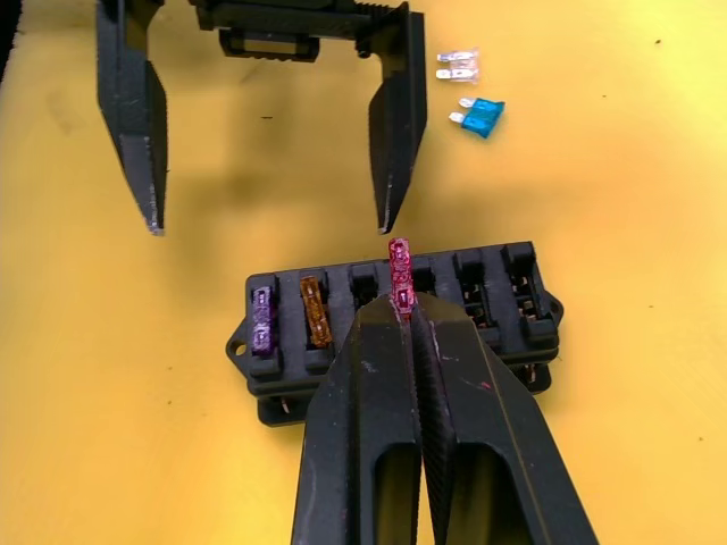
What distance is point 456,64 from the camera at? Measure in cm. 20.1 centimeters
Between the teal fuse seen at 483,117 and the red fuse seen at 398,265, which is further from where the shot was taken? The teal fuse
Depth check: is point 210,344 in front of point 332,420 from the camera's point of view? No
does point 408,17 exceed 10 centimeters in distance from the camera Yes
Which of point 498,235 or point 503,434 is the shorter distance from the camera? Point 503,434
